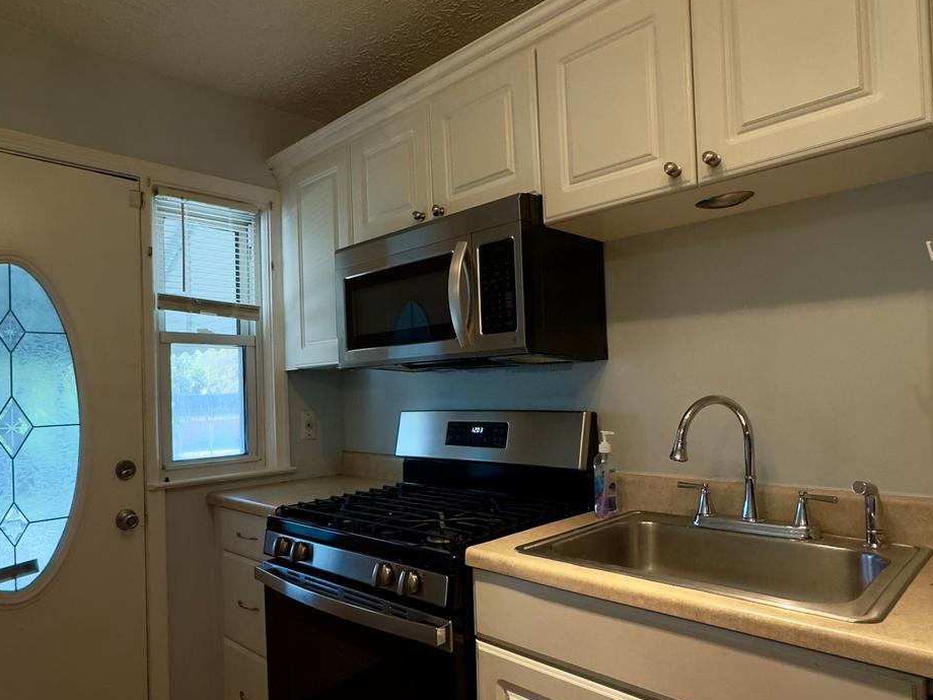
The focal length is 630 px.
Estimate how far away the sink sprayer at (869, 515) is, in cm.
127.7
